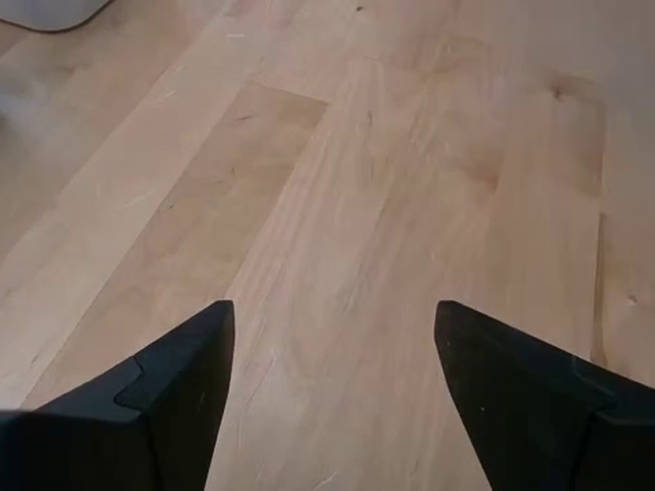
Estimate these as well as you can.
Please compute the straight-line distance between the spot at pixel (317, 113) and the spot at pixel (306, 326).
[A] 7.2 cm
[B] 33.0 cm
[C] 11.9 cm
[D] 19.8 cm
[C]
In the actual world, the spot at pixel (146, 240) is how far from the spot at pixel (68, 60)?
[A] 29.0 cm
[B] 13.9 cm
[B]
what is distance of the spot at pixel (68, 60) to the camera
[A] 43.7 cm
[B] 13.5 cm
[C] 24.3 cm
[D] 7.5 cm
[C]
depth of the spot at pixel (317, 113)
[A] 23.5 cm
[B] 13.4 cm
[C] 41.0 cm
[A]
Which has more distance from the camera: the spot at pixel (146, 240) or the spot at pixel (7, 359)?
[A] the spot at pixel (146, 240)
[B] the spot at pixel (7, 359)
[A]
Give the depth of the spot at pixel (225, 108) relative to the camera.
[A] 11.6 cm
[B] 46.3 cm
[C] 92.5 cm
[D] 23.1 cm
[D]
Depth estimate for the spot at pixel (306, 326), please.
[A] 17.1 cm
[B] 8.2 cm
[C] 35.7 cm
[A]
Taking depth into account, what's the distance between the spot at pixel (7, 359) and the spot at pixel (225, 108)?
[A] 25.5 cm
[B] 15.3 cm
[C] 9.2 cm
[B]
